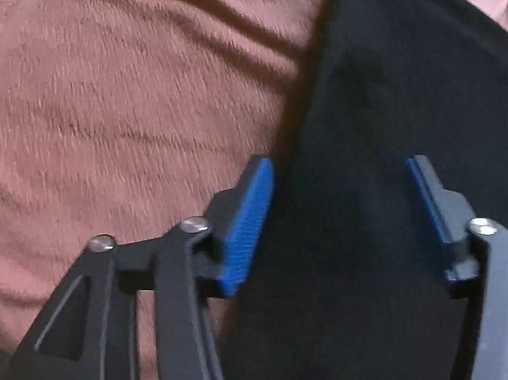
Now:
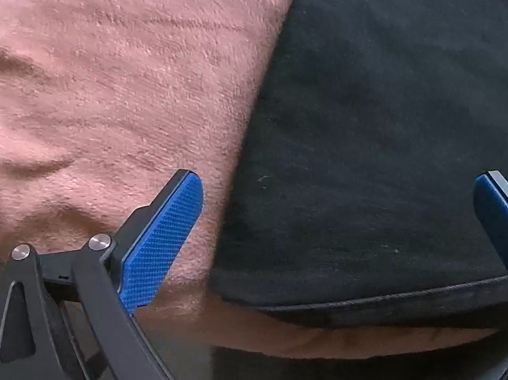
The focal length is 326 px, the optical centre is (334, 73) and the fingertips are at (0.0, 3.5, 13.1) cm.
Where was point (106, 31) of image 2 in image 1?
[71, 147]
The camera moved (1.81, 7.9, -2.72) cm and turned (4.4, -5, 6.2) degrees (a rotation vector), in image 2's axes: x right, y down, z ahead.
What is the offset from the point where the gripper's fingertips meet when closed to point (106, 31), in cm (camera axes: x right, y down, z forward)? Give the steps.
Same point in image 1: (71, 147)
Lens distortion: too large to triangulate
Depth by eye ≈ 14.7 cm
Right of the camera ≈ -12.6 cm
Down from the camera ≈ -2.3 cm
Offset = (right, down, depth) - fingertips = (-12.6, -2.3, 14.7) - (0.0, 3.5, 13.1) = (-12.6, -5.8, 1.6) cm
Between the fingers? no
